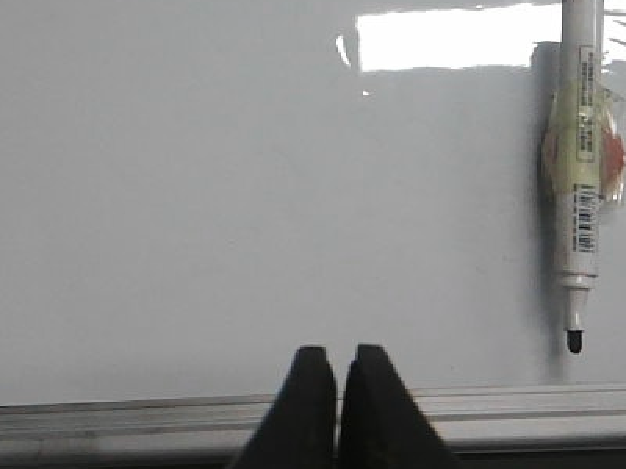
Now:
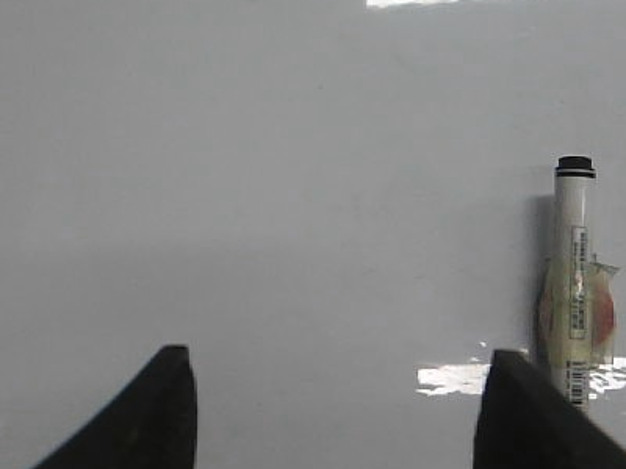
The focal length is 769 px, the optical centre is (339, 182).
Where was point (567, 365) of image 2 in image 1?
[574, 188]
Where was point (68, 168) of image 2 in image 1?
out of view
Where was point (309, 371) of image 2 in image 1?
[286, 206]
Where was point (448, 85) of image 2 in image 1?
out of view
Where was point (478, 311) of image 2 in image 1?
[474, 152]
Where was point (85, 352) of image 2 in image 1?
[36, 176]
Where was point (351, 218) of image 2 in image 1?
[339, 53]
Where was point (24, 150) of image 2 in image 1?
out of view
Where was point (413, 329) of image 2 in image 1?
[404, 167]
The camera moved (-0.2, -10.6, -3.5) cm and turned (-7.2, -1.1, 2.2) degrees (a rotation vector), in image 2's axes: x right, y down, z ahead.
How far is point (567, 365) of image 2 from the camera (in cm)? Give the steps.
Match in image 1: (574, 188)
Lens distortion: small
Without the rotation = (574, 188) rotated by (7.2, 1.1, -2.2) degrees = (590, 81)
Shift in y = 81 − 365 = -284 px
Pixels from centre = 81 − 182 = -101 px
Depth = (focal length × move down − pixels from centre × move ahead) / shift = (769 × (-10.6) − (-101) × (-3.5)) / (-284) = (-8151.4 − 353.5) / (-284) = -8504.9 / (-284) = 29.9 cm
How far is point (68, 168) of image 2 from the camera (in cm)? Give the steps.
Match in image 1: out of view, so can't triangulate
Depth by eye ≈ 34.1 cm
